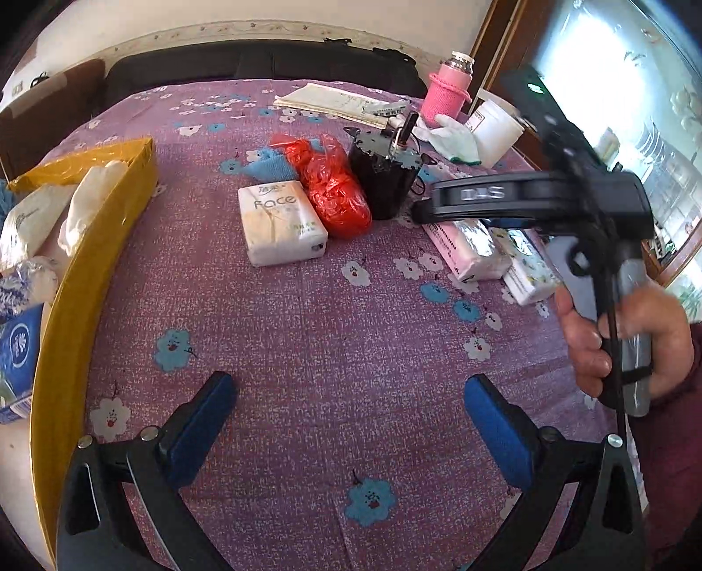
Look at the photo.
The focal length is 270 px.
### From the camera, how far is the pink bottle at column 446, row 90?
Along the camera's viewing axis, the pink bottle at column 446, row 90 is 41.3 centimeters out.

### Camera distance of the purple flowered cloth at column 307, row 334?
The distance between the lens and the purple flowered cloth at column 307, row 334 is 13.5 centimeters.

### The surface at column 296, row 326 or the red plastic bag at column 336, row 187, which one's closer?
Of the red plastic bag at column 336, row 187 and the surface at column 296, row 326, the shallower in depth is the surface at column 296, row 326.

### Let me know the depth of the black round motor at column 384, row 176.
The distance between the lens and the black round motor at column 384, row 176 is 18.1 centimeters.

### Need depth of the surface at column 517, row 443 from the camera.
Measured from the camera, the surface at column 517, row 443 is 6.1 centimeters away.

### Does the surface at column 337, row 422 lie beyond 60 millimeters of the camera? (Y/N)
Y.

